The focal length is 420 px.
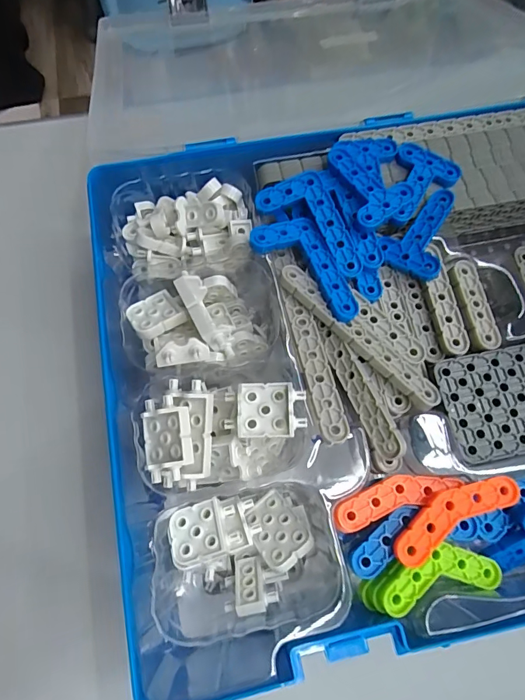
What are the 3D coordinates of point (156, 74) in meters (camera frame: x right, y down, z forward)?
(-0.113, -0.293, 0.445)

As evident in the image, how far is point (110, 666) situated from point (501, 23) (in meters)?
0.662

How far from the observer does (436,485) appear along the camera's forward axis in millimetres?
188

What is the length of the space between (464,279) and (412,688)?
0.219 m

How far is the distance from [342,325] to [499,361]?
0.261 ft

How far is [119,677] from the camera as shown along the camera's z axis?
0.217 m

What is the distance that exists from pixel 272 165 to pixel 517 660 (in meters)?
0.303

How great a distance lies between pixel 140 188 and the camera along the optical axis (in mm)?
237

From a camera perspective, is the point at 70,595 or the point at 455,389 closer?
the point at 455,389

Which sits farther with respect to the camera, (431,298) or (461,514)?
(431,298)

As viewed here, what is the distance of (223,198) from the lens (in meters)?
0.233

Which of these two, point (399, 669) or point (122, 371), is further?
point (399, 669)

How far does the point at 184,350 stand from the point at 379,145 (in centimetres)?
16.0

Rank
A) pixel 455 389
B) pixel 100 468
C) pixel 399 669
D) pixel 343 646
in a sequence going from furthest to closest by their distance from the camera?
pixel 100 468
pixel 399 669
pixel 455 389
pixel 343 646

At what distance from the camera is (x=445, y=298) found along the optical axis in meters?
0.216

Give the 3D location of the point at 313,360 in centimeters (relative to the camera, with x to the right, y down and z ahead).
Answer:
(2.5, 0.5, 20.2)

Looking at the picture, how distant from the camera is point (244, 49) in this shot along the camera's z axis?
0.431 m

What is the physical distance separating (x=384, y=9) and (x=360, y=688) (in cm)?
56.1

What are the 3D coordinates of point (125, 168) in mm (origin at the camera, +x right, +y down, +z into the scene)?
(-75, -100, 229)

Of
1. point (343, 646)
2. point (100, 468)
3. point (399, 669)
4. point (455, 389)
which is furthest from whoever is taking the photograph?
point (100, 468)

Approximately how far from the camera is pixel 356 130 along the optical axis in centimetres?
24.4

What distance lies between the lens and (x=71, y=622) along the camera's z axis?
0.230 meters

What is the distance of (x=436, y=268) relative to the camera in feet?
0.700
